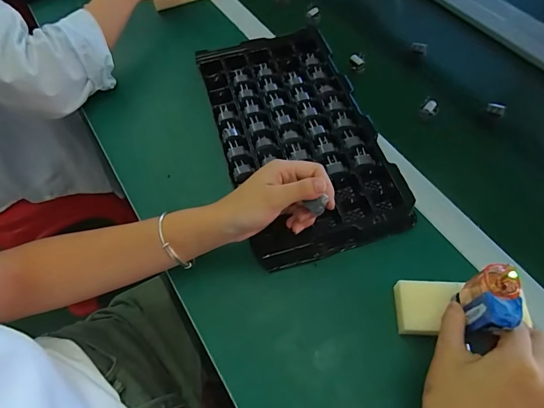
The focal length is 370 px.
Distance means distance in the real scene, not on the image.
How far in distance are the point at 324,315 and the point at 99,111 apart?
1.822 feet

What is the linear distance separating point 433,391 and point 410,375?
0.240 feet

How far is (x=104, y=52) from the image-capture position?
1.742 feet

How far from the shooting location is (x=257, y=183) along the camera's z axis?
365 mm

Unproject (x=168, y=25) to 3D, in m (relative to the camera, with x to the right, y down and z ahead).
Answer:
(-0.181, -0.314, 0.641)

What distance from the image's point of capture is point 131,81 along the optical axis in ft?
2.174

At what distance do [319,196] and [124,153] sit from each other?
52.8 cm

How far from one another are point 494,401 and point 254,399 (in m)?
0.209

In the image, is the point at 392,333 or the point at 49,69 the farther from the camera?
the point at 49,69

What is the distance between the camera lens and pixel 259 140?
48.4 cm

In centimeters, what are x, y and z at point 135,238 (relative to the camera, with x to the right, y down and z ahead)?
(-14.1, 3.6, 37.8)

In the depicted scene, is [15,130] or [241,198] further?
[15,130]

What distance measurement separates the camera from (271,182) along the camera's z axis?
1.194 ft

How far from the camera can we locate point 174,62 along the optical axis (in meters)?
0.662

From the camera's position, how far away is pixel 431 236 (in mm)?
433

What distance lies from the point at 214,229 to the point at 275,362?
151 millimetres

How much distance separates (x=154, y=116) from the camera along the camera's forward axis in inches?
28.22

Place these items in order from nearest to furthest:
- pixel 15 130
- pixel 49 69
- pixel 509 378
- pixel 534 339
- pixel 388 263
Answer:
pixel 509 378 → pixel 534 339 → pixel 388 263 → pixel 49 69 → pixel 15 130

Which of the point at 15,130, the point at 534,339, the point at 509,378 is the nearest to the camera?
the point at 509,378

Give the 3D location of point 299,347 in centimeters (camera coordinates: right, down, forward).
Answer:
(2.9, 14.9, 38.2)

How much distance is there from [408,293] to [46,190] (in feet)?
2.352

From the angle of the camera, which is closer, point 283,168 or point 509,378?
point 509,378

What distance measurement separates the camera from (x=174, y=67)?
26.34 inches
